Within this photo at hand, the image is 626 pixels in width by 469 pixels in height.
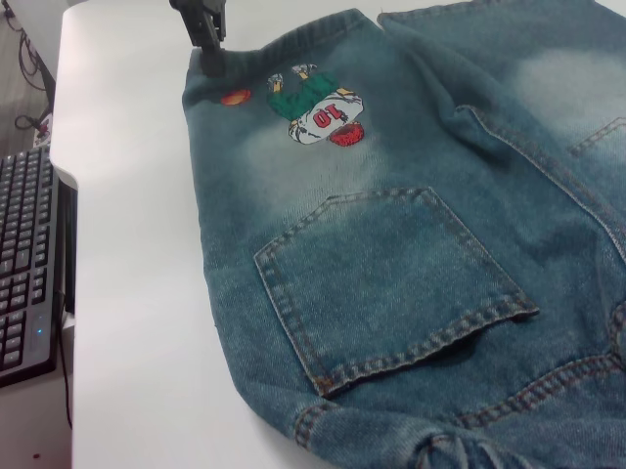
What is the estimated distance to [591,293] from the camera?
11.72 inches

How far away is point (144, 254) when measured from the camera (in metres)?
0.40

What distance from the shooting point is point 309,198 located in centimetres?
39.7

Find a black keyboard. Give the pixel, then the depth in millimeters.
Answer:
(24, 265), 733 millimeters

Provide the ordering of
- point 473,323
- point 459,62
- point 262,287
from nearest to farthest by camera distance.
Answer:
point 473,323 < point 262,287 < point 459,62

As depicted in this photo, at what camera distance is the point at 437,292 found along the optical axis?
0.32m

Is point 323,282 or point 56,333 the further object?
point 56,333

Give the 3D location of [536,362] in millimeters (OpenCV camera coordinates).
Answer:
(101, 58, 277)

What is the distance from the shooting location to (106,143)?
525 mm

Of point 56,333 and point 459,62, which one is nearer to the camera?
point 459,62

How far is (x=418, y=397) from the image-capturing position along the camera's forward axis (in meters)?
0.28

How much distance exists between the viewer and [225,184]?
0.43 m

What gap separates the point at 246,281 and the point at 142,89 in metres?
0.32

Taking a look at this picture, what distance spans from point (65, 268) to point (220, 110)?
1.130 feet

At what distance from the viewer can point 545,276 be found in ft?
1.02

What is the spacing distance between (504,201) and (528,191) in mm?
15

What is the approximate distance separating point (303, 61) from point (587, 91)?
250 mm

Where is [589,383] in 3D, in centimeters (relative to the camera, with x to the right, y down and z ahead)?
(12.0, 6.5, 26.5)
